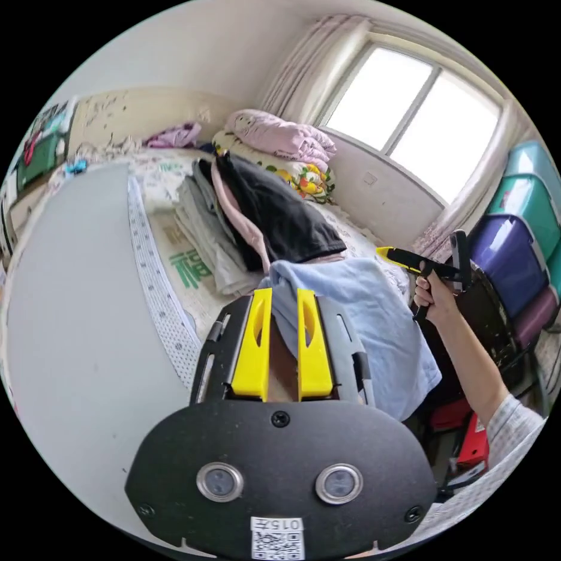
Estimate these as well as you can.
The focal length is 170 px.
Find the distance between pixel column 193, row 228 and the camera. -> 0.411 metres
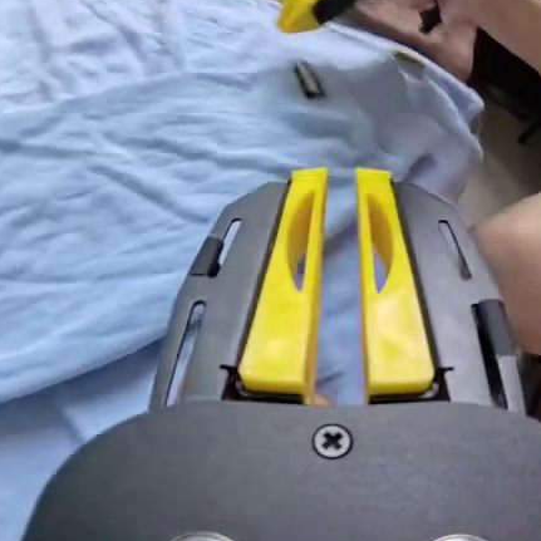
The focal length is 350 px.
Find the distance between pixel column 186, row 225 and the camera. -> 0.223 metres
